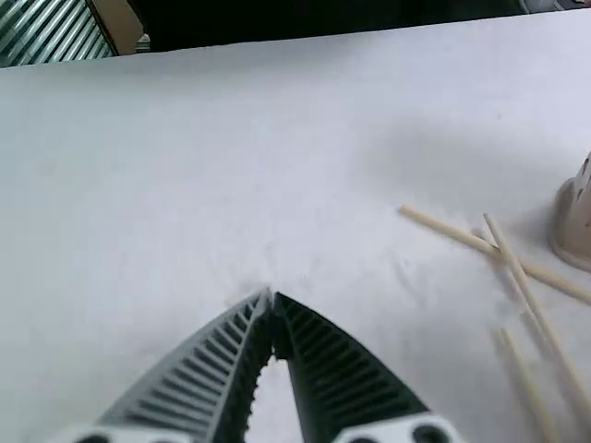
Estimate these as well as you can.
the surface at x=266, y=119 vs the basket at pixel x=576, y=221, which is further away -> the surface at x=266, y=119
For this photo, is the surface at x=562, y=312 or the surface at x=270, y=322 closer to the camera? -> the surface at x=270, y=322
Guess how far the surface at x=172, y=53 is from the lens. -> about 44.8 cm
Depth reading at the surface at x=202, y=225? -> about 28.1 cm
